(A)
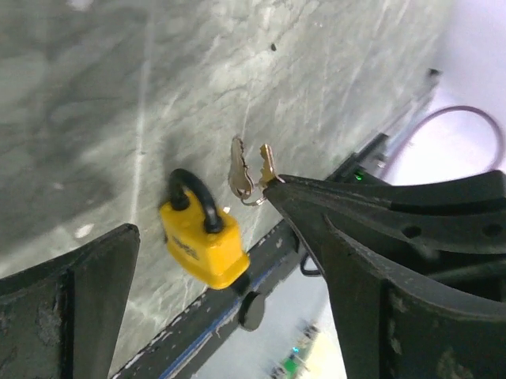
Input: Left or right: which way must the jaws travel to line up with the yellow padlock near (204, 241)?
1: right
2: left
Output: 2
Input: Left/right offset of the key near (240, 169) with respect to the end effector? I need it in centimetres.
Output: 0.3 cm to the right
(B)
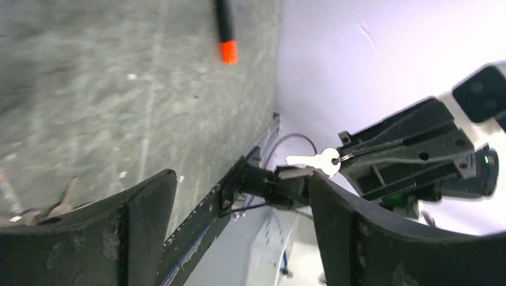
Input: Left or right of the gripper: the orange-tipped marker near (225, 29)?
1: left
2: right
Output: 1
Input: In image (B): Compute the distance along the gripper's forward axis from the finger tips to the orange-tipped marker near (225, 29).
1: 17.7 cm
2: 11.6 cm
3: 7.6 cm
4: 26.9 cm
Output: 4
